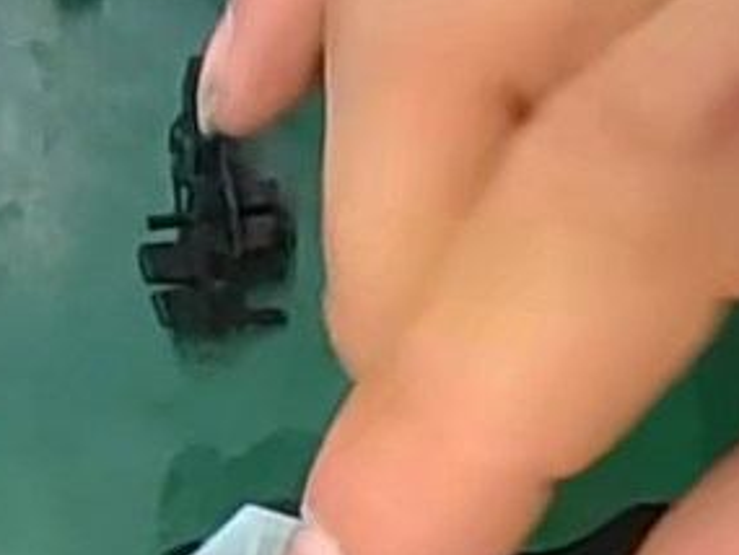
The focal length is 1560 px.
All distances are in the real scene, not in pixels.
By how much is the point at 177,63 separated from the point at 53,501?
0.322 feet

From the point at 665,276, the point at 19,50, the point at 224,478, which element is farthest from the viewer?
the point at 19,50

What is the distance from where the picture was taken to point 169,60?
338 mm

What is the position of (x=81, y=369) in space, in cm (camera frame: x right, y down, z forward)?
(-5.7, 1.8, 31.2)

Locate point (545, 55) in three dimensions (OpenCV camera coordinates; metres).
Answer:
(0.016, -0.020, 0.143)

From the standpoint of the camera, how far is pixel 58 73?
1.111 feet

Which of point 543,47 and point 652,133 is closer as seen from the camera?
point 652,133

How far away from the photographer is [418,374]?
0.131m

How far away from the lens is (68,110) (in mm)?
335

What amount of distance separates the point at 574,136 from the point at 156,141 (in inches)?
8.43

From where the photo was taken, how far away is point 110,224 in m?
0.323

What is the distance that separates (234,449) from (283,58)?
12.8 centimetres

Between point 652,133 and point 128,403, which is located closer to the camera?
point 652,133

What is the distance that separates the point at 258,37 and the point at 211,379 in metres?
0.129

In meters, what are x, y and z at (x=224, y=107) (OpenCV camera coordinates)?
(-0.018, -0.021, 0.193)

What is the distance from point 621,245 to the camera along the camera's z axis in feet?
0.401

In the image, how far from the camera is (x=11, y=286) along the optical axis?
0.319 metres

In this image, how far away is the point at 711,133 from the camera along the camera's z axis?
0.401 feet

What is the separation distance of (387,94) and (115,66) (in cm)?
20.3

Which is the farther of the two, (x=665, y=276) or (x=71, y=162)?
(x=71, y=162)

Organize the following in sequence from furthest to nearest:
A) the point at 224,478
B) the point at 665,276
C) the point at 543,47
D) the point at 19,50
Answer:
the point at 19,50
the point at 224,478
the point at 543,47
the point at 665,276

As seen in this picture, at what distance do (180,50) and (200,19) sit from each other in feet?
0.035

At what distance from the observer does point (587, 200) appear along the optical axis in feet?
0.402
